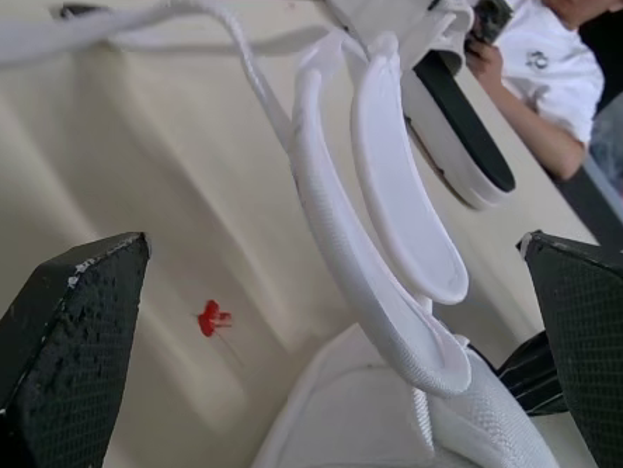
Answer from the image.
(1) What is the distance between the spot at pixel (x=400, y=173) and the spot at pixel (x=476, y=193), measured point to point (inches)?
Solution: 10.2 inches
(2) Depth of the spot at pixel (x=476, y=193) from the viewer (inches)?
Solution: 15.5 inches
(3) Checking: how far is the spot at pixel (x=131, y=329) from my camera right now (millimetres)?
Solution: 95 millimetres
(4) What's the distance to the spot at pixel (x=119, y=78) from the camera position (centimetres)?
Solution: 19.2 centimetres
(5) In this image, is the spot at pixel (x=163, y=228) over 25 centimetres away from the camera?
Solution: no
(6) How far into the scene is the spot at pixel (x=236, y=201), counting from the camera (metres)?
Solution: 0.204 metres
